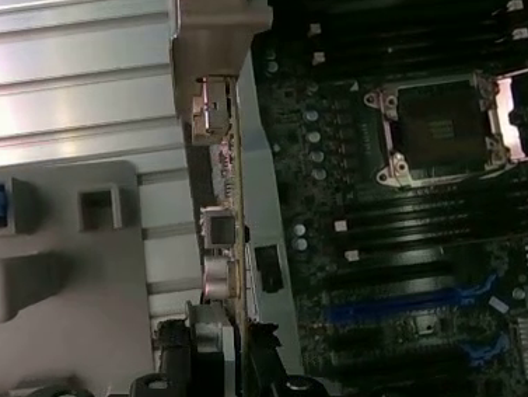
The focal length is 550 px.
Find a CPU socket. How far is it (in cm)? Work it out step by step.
Position in the image: (436, 119)
Opposite edges: (384, 139), (491, 122)
Size in pixels = sqrt((491 - 384)^2 + (139 - 122)^2) = 108 px
Real size: about 7.8 cm
Distance = focal length * real size / size in pixels = 550 * 7.8 / 108 = 39.7 cm
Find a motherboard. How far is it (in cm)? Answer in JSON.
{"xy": [455, 162], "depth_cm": 38.4}
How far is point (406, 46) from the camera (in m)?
0.390
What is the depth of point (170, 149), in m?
0.406
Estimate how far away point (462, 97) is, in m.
0.388
